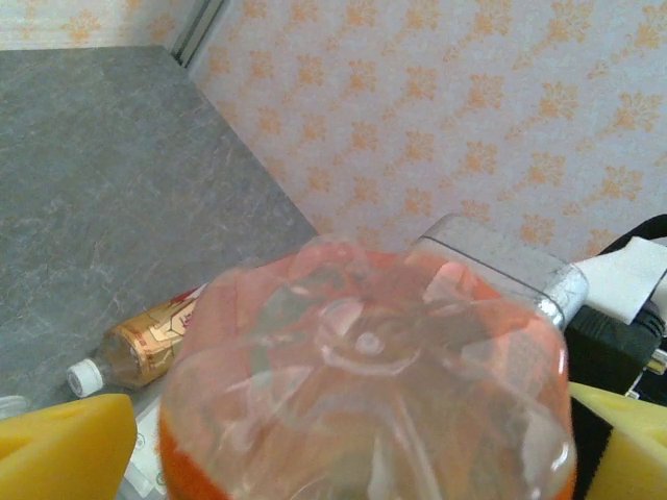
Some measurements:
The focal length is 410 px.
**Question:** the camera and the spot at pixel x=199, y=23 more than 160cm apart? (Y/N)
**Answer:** N

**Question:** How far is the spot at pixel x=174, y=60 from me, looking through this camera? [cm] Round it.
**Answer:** 71

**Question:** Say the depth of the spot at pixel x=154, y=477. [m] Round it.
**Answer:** 0.35

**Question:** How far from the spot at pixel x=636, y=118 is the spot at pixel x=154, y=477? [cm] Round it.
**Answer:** 67

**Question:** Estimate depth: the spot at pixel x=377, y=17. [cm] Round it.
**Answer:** 60

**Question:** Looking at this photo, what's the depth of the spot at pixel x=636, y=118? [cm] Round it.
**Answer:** 52

